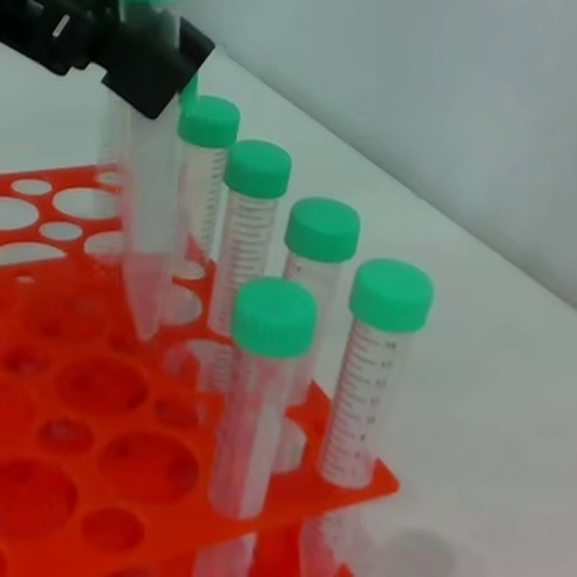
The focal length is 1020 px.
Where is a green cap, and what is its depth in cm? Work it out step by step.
Pixel: (273, 307)
Edges: (234, 311), (315, 325)
Apparent size = √((315 - 234)² + (325 - 311)²) = 82 px
Physical size ≈ 1.9 cm
Distance = focal length · physical size / apparent size = 1020 · 1.9 / 82 = 23.6 cm
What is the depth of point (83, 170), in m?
0.425
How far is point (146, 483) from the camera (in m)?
0.285
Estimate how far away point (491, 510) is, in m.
0.363
